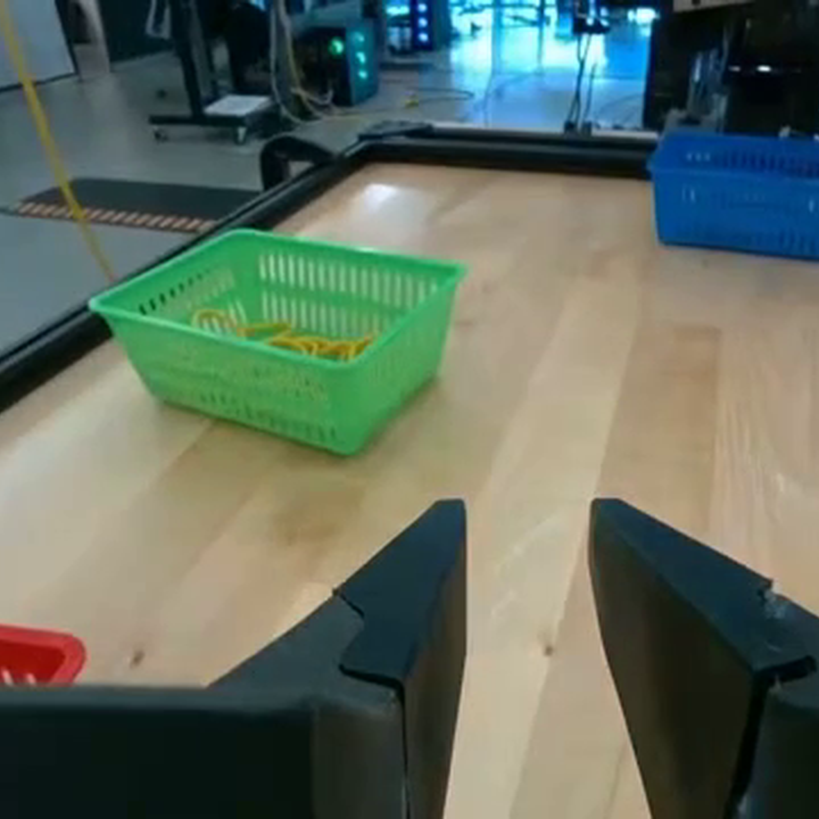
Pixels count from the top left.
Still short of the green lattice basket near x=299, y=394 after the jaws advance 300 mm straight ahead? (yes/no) No.
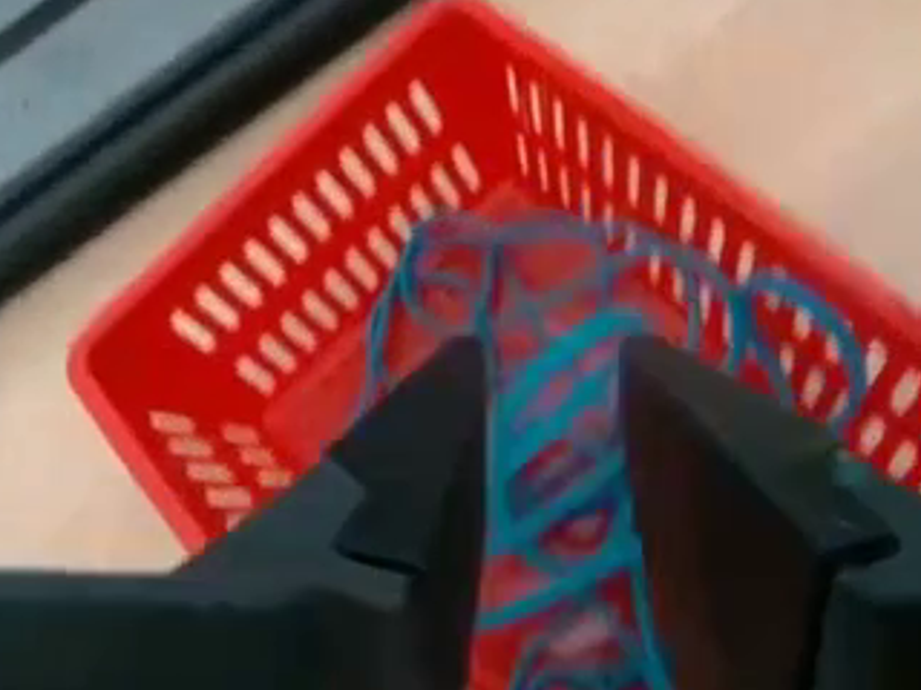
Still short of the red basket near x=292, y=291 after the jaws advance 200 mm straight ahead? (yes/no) No.
